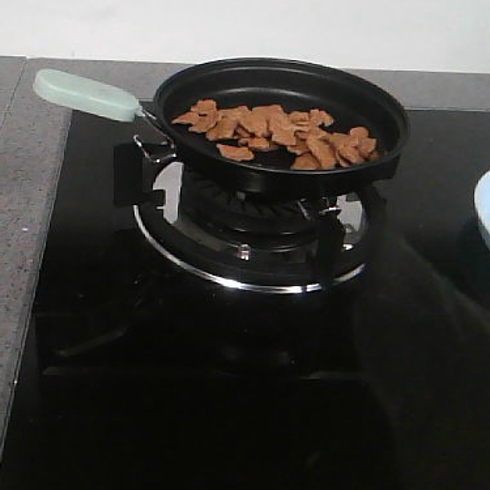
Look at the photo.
I need the length of the pale-green handle. (Unit: mm) No need to be exact. Digits only.
Answer: 65
Tell me the distance from the viewpoint to the black frying pan at column 302, row 86. (Unit: mm) No need to be exact. Digits only.
Answer: 487
In three-dimensional space, how far apart are the black frying pan at column 302, row 86 and the pale-green handle at column 62, row 88 in mm? No need to be exact. Digits only.
Answer: 203
